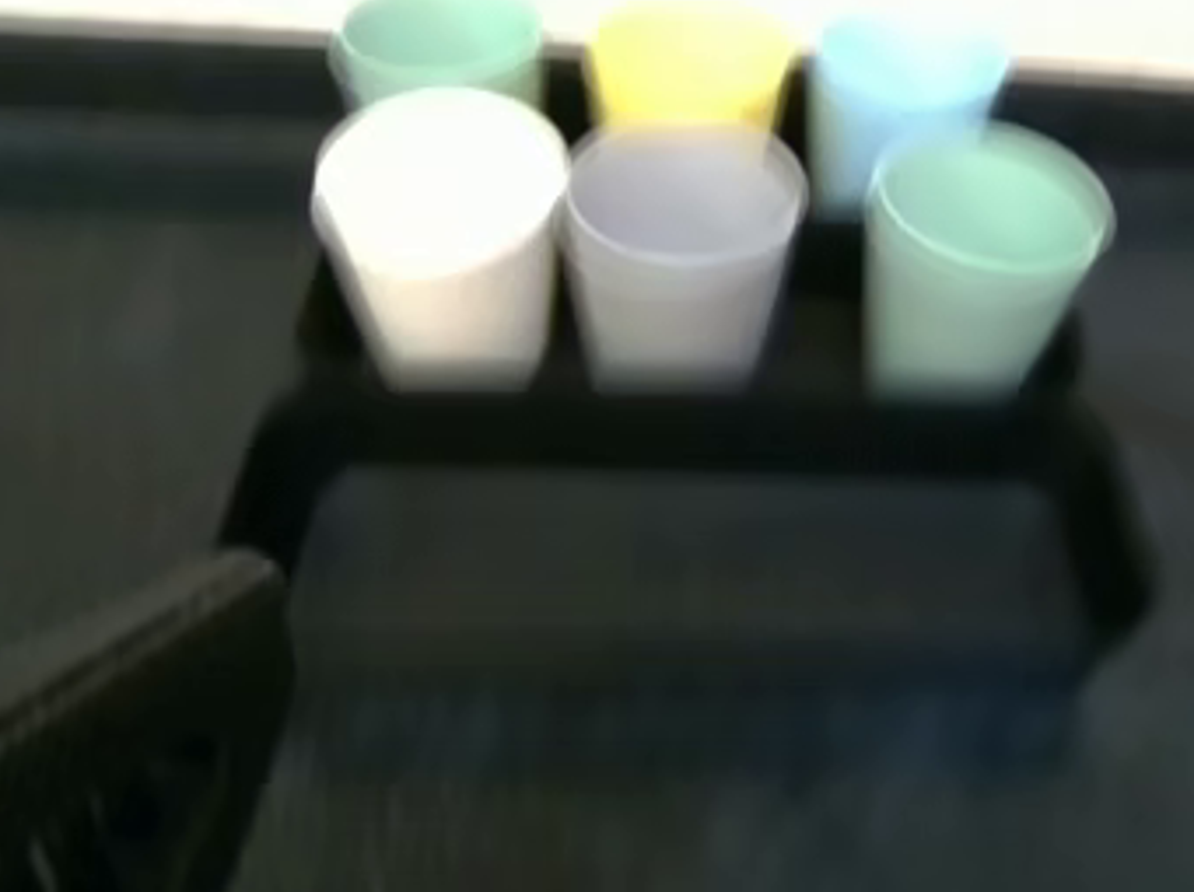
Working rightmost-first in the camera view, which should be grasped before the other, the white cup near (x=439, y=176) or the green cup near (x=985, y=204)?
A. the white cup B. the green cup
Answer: B
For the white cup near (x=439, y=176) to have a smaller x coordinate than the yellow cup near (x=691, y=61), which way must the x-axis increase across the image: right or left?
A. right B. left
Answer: A
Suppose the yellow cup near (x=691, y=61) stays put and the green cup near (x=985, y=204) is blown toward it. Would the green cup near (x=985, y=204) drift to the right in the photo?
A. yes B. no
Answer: B
